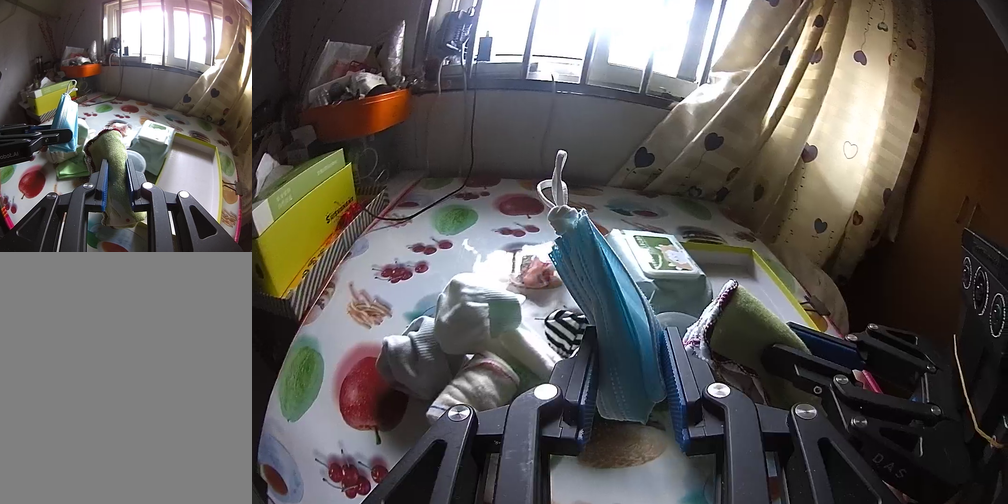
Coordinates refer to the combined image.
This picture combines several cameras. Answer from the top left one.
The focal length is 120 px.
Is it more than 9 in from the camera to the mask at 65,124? No
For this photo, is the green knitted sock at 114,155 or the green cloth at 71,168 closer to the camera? green knitted sock
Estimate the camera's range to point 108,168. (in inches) 4.3
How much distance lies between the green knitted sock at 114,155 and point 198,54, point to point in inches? 29.8
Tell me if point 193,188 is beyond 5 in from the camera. Yes
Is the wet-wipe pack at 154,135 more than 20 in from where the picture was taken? No
